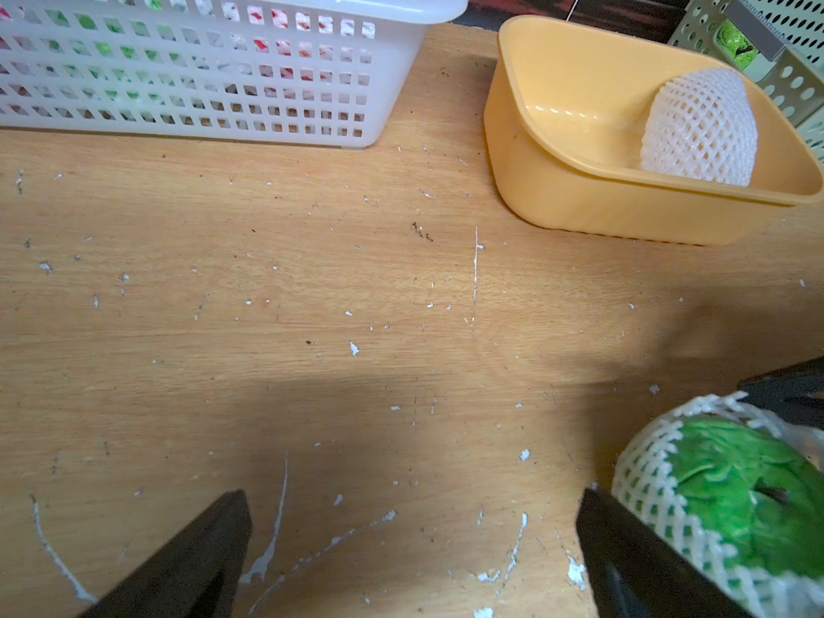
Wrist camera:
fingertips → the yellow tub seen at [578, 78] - 349 millimetres.
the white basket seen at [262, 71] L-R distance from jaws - Left 78 millimetres.
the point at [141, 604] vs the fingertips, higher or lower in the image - Lower.
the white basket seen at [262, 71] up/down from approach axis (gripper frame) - Up 113 millimetres.
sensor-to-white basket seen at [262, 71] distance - 188 millimetres.
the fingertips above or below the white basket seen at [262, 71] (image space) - Below.
